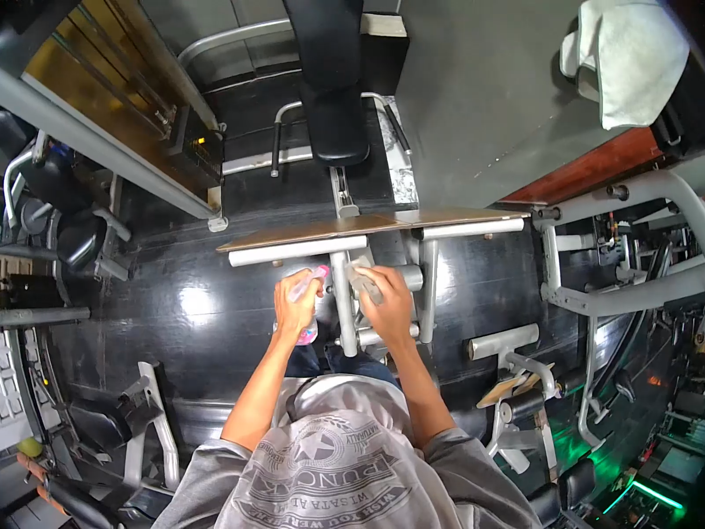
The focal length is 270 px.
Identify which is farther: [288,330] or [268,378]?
[288,330]

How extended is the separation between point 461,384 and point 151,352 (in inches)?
70.27

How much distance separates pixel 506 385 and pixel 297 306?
1.234 m

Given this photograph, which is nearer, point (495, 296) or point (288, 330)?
point (288, 330)

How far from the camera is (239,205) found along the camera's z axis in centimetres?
134.3

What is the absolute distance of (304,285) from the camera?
0.421 metres

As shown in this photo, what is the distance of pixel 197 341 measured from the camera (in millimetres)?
1257

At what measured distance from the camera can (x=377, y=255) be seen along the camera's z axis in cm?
135.8

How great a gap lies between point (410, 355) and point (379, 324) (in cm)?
7.7

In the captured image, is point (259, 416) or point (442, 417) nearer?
point (259, 416)

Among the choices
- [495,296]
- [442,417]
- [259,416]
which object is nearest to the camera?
[259,416]

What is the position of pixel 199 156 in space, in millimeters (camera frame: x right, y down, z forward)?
(-656, -475, 968)

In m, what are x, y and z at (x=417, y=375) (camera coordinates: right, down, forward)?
(0.111, 0.186, 0.422)

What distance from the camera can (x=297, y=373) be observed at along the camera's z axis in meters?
0.615

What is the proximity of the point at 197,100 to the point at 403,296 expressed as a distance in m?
1.222

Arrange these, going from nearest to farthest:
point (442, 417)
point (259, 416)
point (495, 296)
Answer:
point (259, 416) < point (442, 417) < point (495, 296)

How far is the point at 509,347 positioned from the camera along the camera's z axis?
1.268 metres

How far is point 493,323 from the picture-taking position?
1.383m

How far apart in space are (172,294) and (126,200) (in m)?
0.640

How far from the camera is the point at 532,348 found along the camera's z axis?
129.3cm

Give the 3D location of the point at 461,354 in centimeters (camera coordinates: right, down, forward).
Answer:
(60.9, 49.5, 135.7)

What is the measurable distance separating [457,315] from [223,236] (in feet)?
4.308

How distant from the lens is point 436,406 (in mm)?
394
